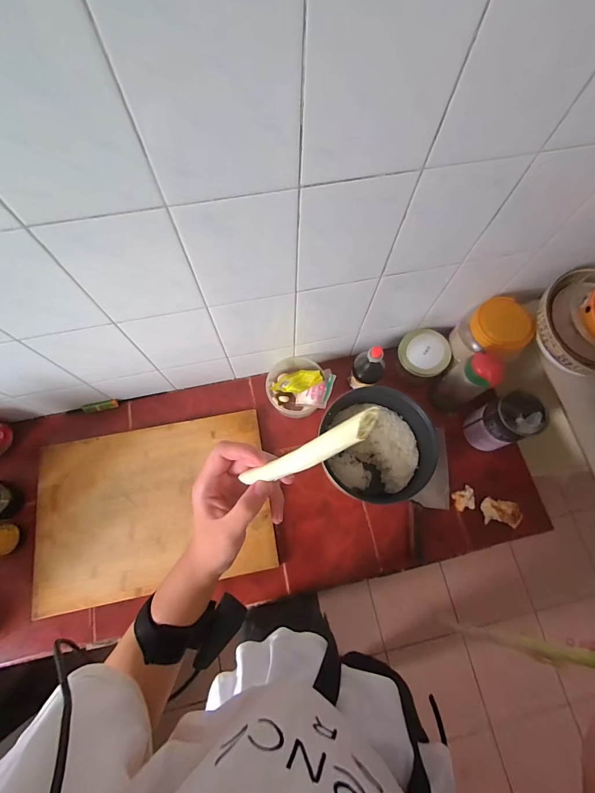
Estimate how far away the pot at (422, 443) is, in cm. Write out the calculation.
Opposite edges: (318, 432), (436, 433)
Physical span ≈ 25.0 cm
Span in the image = √((436 - 318)² + (433 - 432)²) = 118 px
Focal length ≈ 350 px
Distance = focal length × physical span / span in the image = 350 × 25.0 / 118 = 74.2 cm
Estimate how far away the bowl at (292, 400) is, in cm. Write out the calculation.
Opposite edges: (265, 385), (333, 385)
Physical span ≈ 15.9 cm
Span in the image = 333 - 265 = 68 px
Distance = focal length × physical span / span in the image = 350 × 15.9 / 68 = 81.8 cm
